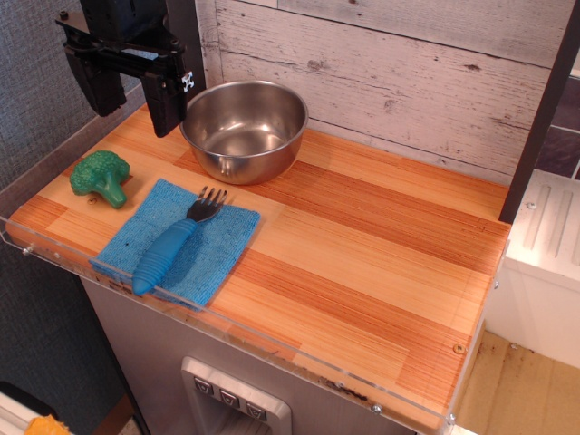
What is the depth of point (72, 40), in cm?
36.7
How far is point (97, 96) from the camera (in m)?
0.39
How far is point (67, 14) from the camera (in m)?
0.37
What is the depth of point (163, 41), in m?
0.34
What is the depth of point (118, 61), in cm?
35.7
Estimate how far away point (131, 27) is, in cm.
33.8
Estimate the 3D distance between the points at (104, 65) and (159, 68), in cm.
5.2
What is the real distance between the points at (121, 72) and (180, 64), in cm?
5.2
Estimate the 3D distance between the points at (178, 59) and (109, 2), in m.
0.05
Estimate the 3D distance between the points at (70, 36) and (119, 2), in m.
0.07
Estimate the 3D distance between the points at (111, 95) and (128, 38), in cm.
6.9
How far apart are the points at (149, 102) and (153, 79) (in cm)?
2.2
